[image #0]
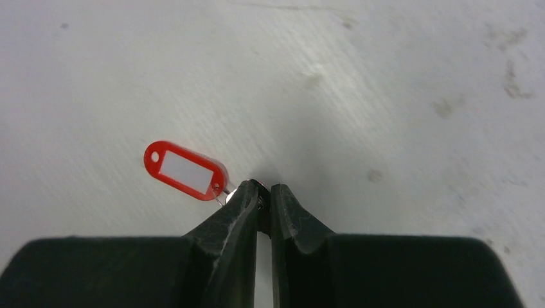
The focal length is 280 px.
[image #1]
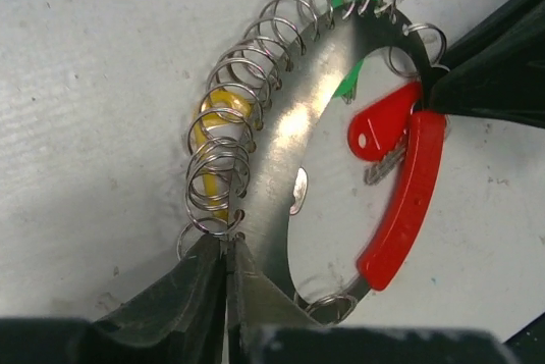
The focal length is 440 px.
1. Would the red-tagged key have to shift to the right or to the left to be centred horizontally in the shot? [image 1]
left
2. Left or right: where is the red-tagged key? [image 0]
left
